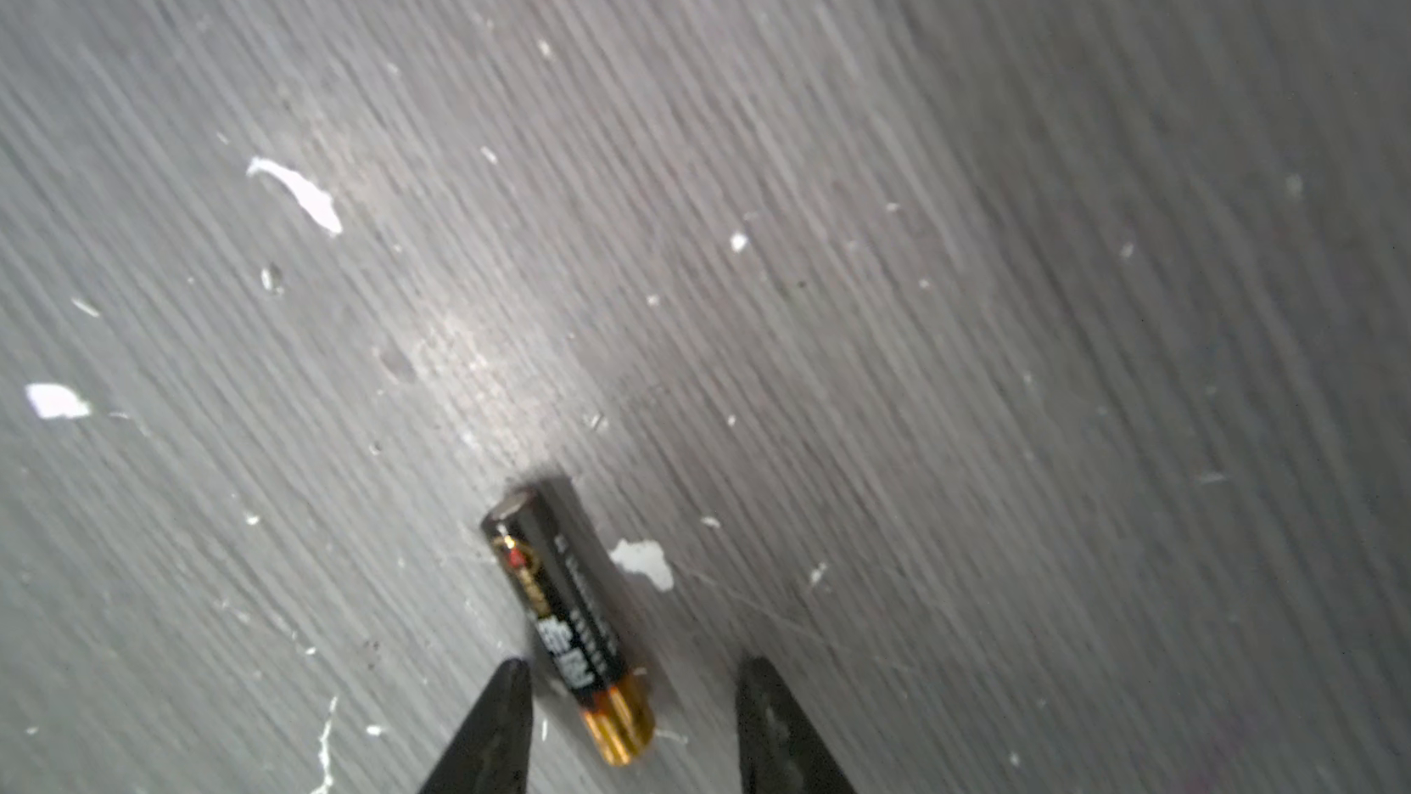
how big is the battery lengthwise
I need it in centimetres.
4.5 centimetres.

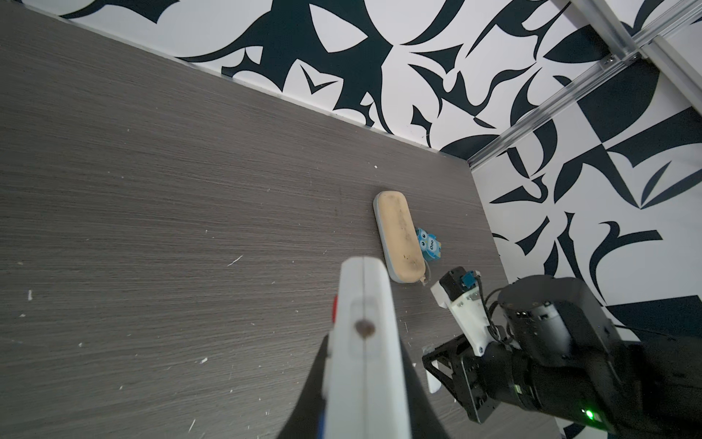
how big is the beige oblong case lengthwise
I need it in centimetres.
17.6 centimetres.

